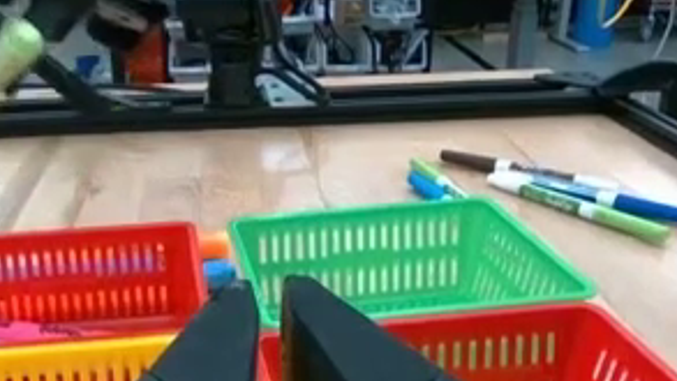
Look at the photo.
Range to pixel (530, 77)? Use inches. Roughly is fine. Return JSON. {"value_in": 34}
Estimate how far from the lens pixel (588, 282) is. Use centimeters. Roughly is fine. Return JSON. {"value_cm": 37}
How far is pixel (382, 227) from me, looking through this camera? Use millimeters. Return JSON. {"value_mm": 444}
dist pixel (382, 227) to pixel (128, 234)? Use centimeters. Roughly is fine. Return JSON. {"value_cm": 14}
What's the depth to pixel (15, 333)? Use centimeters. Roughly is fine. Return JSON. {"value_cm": 38}
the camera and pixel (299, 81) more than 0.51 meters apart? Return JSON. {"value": true}
